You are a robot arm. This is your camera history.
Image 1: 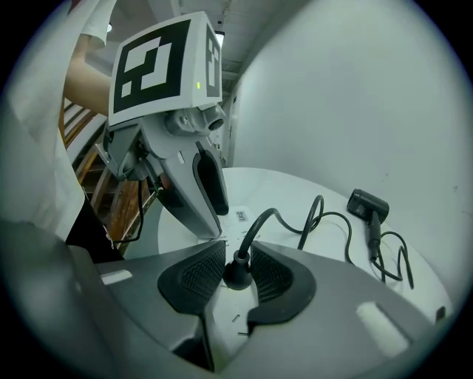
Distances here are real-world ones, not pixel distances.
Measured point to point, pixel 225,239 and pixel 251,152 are one hundred forty-one centimetres apart.
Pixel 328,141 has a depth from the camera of forty-one centimetres.
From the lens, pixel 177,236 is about fifteen centimetres away.
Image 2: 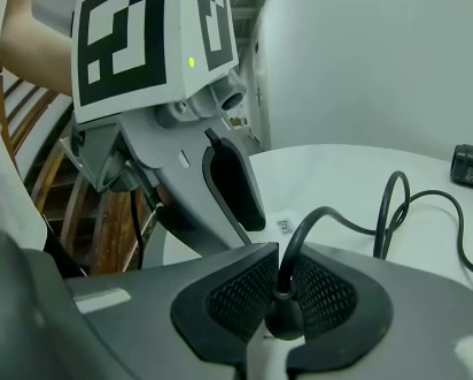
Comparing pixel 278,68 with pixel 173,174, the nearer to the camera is pixel 173,174.
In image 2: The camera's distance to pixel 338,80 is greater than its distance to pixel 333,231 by forty-two centimetres.
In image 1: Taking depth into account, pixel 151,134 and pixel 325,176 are sixty-one centimetres apart.
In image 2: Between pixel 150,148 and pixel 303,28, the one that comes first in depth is pixel 150,148.
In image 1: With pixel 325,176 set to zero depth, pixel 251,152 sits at ninety-eight centimetres.
